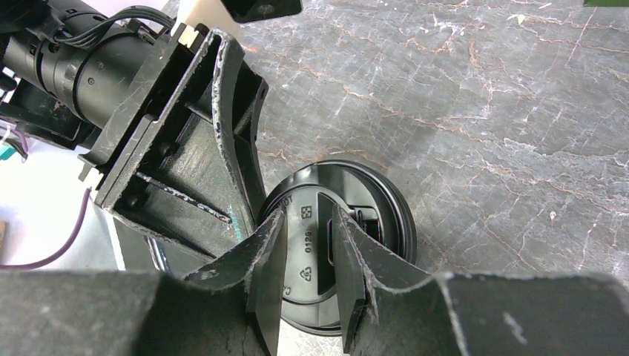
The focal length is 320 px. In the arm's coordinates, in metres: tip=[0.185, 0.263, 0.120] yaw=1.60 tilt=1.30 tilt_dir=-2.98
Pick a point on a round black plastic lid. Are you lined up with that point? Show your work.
Round black plastic lid: at (328, 183)
Going straight down, the gripper lands at: (319, 220)
Error right in the picture: about 0.006 m
Error up in the picture: about 0.019 m
Picture right, in the arm's axes = (cos(yaw), sin(yaw)) = (cos(1.60), sin(1.60)) = (-0.029, 1.000)
Picture up, in the arm's axes = (-sin(yaw), cos(yaw)) = (-1.000, -0.029)
Move = error right * picture right + error up * picture up = 0.006 * (-0.029, 1.000) + 0.019 * (-1.000, -0.029) = (-0.019, 0.005) m
Target = tip + move = (0.185, 0.263) + (-0.019, 0.005) = (0.166, 0.268) m
Length of the move = sqrt((-0.019)^2 + 0.005^2) = 0.01965 m
Lined up (within 0.02 m)? 0.01965 < 0.02, so yes
